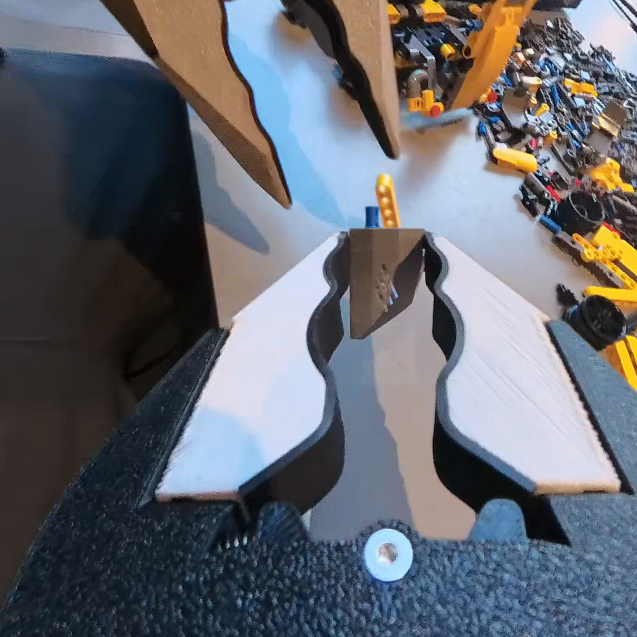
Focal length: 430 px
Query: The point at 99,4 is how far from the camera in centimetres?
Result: About 125.8 centimeters.
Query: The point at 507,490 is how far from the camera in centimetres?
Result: About 6.4 centimeters.
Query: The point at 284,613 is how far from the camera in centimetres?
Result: About 5.1 centimeters.
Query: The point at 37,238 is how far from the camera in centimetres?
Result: About 28.2 centimeters.
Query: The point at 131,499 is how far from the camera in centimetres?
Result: About 6.9 centimeters.
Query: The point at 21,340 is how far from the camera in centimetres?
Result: About 25.9 centimeters.
